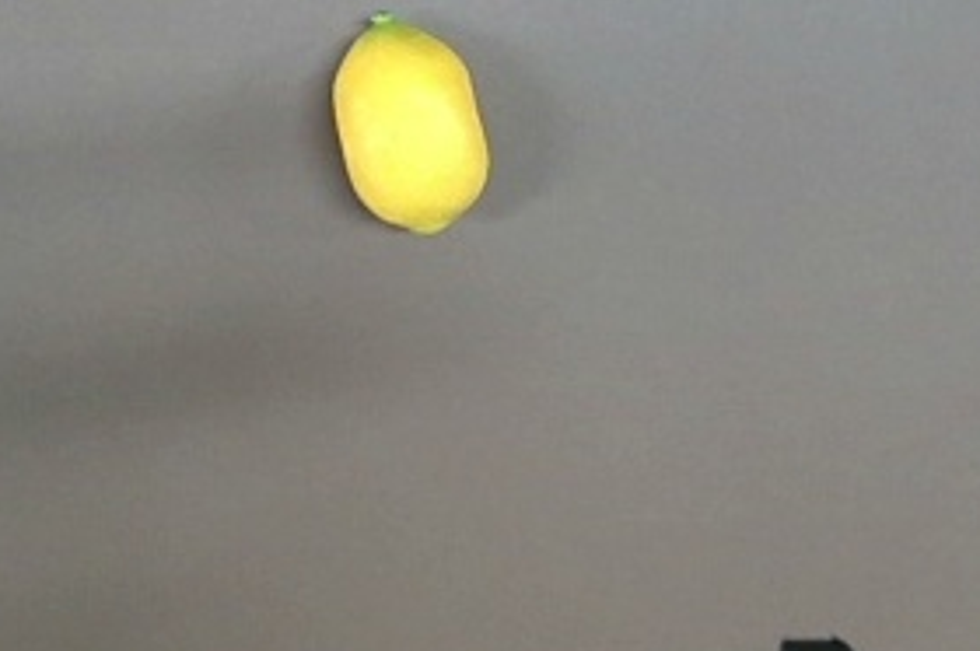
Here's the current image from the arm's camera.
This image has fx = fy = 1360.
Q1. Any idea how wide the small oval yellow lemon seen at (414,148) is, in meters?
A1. I'd estimate 0.057m.

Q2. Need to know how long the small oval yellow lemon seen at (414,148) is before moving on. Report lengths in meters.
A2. 0.090m end to end.

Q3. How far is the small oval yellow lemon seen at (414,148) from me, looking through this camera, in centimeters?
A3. Somewhere near 54.2cm.

